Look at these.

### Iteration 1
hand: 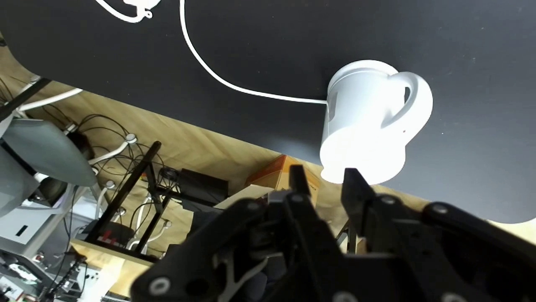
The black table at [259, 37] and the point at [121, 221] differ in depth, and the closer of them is the black table at [259, 37].
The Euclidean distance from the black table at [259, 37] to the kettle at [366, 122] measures 0.26 meters.
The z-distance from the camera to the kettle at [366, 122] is 0.43 meters.
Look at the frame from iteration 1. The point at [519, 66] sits 0.48 meters from the camera.

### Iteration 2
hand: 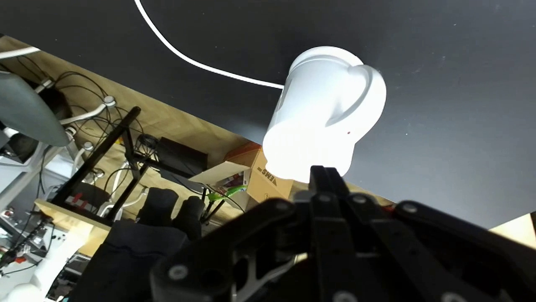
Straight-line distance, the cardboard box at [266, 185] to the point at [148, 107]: 1.05 meters.
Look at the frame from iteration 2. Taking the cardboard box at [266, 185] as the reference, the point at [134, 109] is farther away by 0.50 meters.

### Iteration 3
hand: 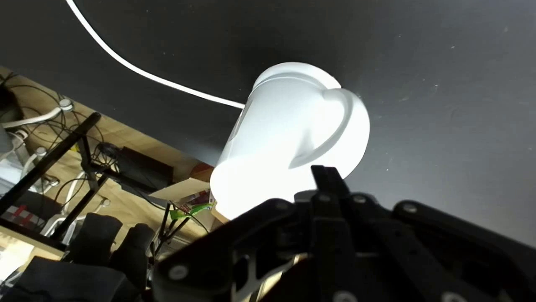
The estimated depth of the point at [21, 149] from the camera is 2.42 meters.
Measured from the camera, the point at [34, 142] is 2.40 meters away.

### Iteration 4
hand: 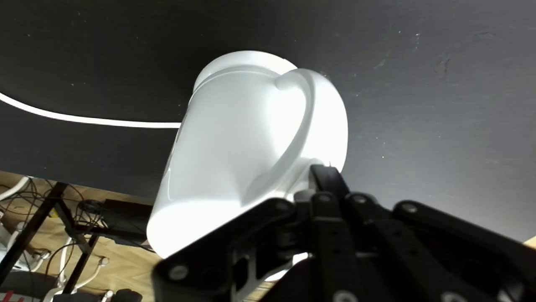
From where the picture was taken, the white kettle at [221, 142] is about 0.21 meters away.
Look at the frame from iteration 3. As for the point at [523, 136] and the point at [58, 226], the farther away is the point at [58, 226].
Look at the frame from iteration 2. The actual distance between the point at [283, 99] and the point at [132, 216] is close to 3.61 meters.
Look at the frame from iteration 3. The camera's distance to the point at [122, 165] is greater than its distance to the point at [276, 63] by 1.73 meters.
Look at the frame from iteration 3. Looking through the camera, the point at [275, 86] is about 0.37 meters away.
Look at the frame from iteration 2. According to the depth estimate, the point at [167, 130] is 2.23 meters from the camera.
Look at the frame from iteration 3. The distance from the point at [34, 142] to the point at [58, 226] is 0.71 meters.
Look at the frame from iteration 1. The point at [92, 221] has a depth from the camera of 2.86 meters.
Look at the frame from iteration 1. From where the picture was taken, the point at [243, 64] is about 0.61 meters away.
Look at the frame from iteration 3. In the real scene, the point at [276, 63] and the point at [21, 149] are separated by 2.81 meters, point to point.
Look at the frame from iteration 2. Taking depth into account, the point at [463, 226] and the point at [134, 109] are 2.27 meters apart.
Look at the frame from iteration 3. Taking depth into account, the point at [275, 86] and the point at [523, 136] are 0.32 meters apart.
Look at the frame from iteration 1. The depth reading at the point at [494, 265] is 0.10 meters.
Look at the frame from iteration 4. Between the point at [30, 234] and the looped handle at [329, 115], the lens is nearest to the looped handle at [329, 115].
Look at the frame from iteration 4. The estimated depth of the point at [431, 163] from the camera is 0.40 meters.
